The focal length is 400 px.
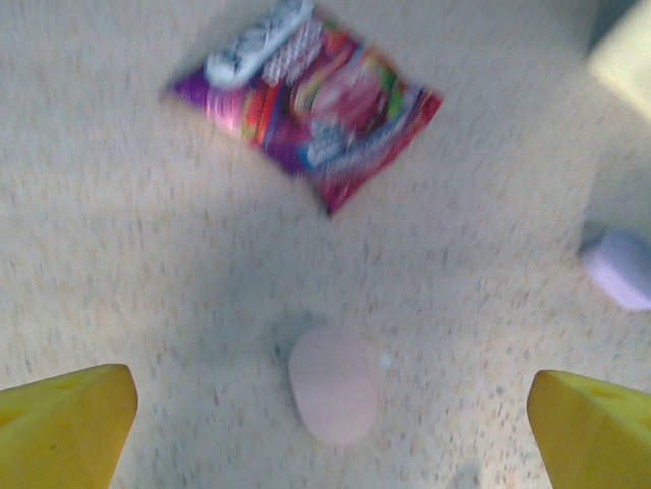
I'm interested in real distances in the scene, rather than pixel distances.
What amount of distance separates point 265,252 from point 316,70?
12.4 centimetres

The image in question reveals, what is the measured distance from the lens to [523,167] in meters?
0.310

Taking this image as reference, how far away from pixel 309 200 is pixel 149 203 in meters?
0.102

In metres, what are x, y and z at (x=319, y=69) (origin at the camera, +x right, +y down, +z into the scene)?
(-0.004, -0.115, 0.262)

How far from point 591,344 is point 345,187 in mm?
194

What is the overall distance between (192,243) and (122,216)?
0.046 m

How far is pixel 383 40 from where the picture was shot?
33.9cm

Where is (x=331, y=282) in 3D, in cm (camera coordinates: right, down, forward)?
(0.4, 2.4, 24.8)

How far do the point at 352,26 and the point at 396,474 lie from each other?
0.336 m

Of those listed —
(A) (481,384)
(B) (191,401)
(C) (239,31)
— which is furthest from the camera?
(C) (239,31)

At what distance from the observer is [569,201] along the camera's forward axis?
0.305 metres

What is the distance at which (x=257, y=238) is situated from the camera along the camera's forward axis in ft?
0.822

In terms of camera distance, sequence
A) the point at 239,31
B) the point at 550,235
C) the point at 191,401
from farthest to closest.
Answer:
the point at 239,31 → the point at 550,235 → the point at 191,401

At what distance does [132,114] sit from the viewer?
27.0 centimetres

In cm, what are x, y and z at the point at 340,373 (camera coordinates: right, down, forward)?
(0.8, 7.4, 22.5)

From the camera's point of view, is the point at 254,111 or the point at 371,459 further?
the point at 254,111

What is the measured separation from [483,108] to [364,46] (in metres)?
0.120

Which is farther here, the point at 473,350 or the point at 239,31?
the point at 239,31

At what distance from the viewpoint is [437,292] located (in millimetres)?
257

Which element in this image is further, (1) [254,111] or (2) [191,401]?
(1) [254,111]

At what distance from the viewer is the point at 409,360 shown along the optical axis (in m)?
0.237

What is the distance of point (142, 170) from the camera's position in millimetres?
255

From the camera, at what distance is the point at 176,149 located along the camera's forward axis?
265mm
